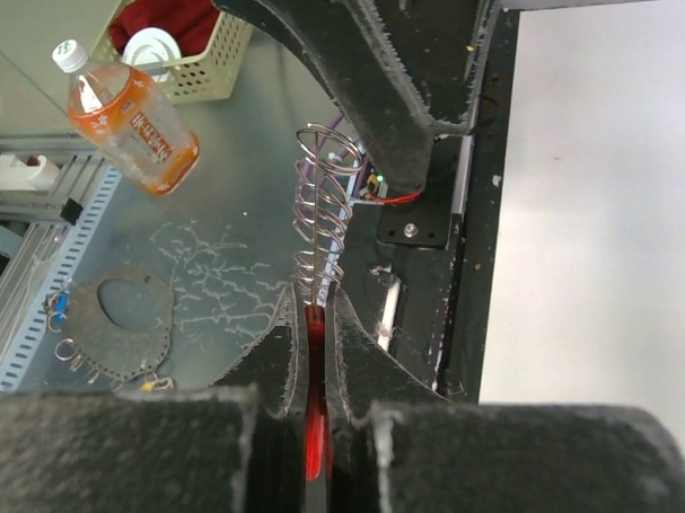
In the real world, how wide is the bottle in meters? Somewhere near 0.094 m.
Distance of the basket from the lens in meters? About 0.650 m from the camera.
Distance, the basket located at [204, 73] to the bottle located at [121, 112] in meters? Around 0.167 m, point to point.
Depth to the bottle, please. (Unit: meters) 0.519 m or so.
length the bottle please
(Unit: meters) That's around 0.195 m.
